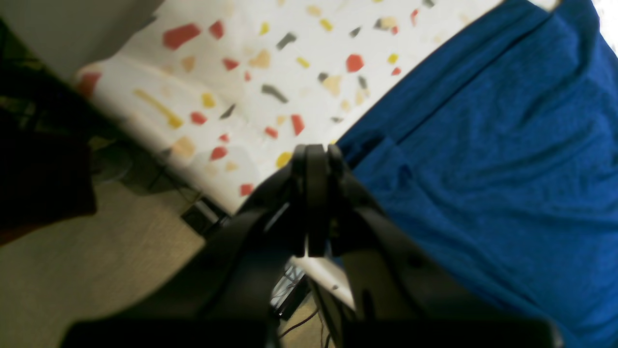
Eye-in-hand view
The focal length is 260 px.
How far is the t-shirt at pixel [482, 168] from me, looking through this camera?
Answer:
0.212 m
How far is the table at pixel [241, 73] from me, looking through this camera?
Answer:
0.169 m
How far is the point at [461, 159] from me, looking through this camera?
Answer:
0.207 m
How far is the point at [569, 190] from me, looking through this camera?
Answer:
0.233 m
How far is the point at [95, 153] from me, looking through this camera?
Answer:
0.791 m
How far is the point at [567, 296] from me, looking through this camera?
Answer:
0.236 m
